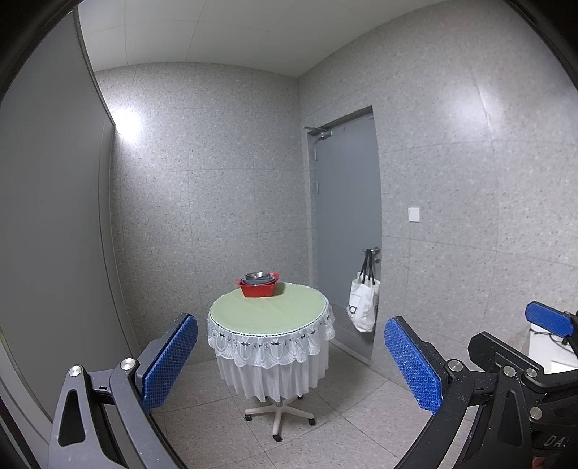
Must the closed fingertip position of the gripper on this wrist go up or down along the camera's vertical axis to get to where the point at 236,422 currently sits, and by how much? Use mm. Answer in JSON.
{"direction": "down", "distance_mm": 1208}

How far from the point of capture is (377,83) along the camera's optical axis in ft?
4.209

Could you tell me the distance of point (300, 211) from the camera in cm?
227.1

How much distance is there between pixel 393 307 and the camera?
5.013 ft

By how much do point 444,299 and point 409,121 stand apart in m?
1.187

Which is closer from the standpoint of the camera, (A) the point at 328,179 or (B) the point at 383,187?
(B) the point at 383,187

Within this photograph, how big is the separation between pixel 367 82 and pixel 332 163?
0.876 m

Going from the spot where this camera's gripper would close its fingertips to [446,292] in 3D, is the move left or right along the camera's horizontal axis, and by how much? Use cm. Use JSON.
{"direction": "right", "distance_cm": 99.7}

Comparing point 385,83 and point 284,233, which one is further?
point 284,233

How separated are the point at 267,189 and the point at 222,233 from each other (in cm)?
59.0

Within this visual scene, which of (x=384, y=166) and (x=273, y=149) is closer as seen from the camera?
(x=384, y=166)

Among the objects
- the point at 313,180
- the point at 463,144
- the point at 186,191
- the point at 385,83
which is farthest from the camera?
the point at 313,180

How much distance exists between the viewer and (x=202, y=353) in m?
1.947

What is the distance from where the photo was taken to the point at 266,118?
196.6cm

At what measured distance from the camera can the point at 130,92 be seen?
1.273 meters

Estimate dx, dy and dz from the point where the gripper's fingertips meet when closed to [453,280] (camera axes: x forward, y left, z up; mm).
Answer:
(952, -1012, -151)

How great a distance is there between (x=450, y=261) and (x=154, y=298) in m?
2.244

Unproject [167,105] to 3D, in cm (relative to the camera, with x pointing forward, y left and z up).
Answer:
(148.9, 105.1, 126.8)

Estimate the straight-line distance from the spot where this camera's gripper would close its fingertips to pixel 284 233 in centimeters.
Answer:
208.5

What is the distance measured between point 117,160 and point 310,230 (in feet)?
6.558

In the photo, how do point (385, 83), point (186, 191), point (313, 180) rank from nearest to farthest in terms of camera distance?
point (385, 83), point (186, 191), point (313, 180)

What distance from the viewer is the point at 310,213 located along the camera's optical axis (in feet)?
7.671

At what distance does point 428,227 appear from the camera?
3.997ft

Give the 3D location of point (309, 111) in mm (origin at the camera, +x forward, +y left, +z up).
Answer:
(2061, -246, 1457)

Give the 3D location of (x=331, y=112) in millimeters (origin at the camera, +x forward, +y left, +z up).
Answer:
(1816, -423, 1291)

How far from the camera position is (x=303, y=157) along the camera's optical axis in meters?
2.224

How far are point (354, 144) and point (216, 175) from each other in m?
1.231
